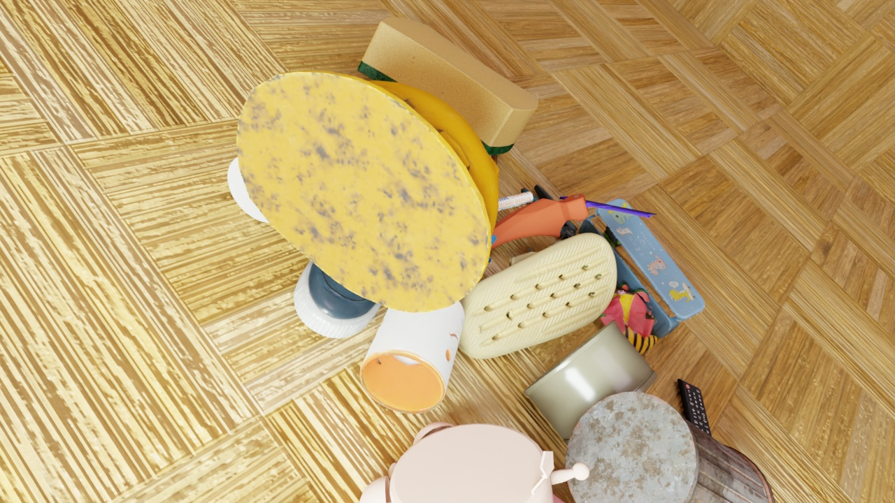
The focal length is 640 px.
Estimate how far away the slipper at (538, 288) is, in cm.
78.6
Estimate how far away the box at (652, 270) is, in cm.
95.2
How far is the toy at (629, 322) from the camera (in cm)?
88.8
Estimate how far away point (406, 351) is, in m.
0.593
